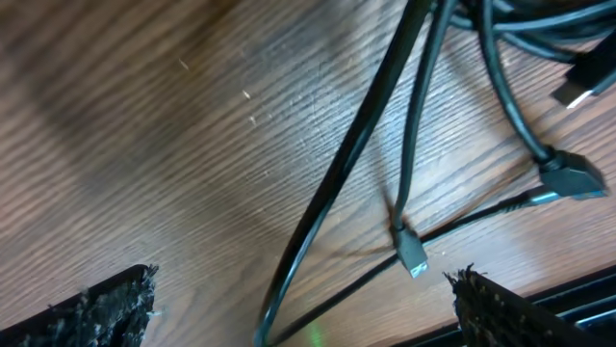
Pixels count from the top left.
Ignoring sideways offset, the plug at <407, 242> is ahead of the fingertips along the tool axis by 7 centimeters.
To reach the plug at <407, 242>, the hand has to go right.
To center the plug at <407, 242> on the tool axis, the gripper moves 6 centimeters right and 4 centimeters down.
